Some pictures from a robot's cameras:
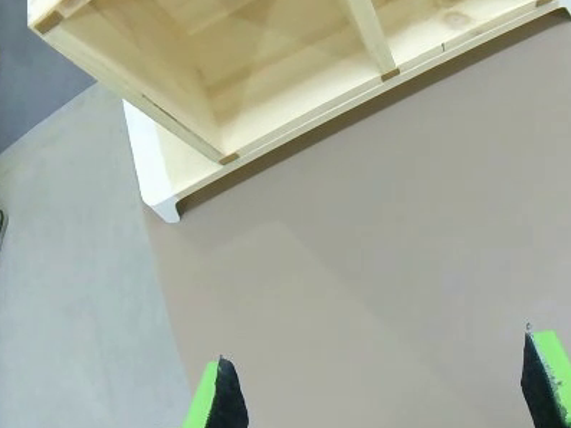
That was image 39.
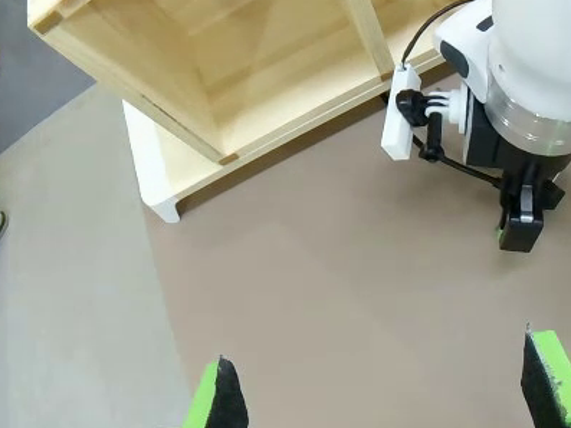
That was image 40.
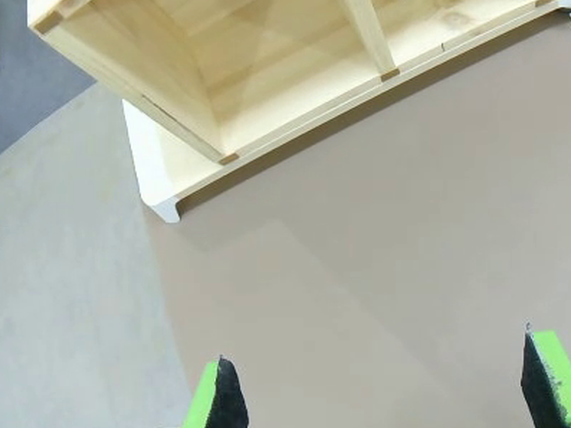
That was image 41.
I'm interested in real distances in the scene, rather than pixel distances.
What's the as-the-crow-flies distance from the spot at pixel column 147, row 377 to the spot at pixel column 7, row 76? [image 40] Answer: 161.1 centimeters
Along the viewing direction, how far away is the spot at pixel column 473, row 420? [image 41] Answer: 45.0 centimeters
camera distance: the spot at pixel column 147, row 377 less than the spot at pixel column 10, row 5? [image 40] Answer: Yes
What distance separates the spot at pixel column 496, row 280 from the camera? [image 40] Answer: 47.7 centimeters
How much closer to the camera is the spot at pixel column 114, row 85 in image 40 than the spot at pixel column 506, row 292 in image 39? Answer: 7.3 centimeters
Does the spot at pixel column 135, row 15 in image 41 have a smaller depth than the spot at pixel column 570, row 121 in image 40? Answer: No
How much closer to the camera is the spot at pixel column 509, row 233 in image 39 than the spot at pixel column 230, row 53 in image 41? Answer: 9.9 centimeters
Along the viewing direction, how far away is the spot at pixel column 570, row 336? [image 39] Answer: 43.5 centimeters
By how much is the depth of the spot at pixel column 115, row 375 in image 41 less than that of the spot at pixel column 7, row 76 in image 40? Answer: 63.5 centimeters
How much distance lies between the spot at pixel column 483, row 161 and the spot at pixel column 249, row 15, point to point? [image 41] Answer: 31.9 centimeters
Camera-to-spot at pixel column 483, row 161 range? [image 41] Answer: 51.2 centimeters
